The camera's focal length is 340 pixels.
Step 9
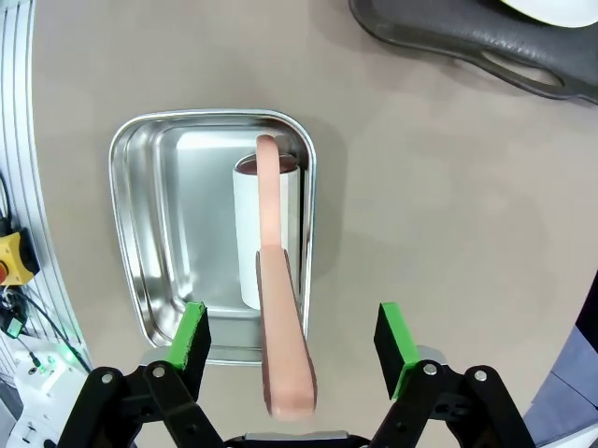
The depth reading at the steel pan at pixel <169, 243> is 263 mm.
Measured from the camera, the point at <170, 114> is 175 mm away.
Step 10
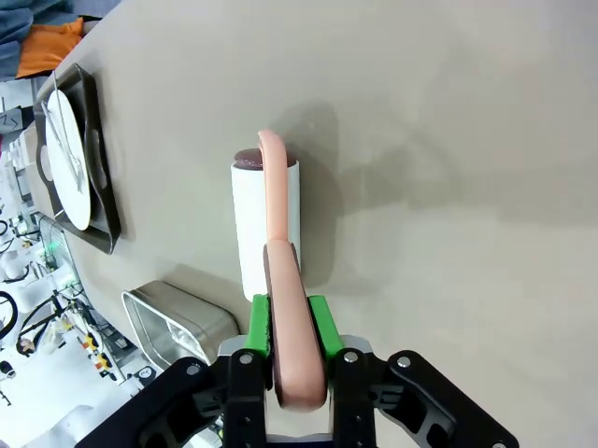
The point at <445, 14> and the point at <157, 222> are 357 mm apart.
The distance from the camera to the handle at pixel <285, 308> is 145 mm.
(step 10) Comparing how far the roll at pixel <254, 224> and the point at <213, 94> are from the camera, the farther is the point at <213, 94>.
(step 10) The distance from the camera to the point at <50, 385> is 2147 mm.
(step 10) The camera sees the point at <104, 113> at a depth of 379 mm.
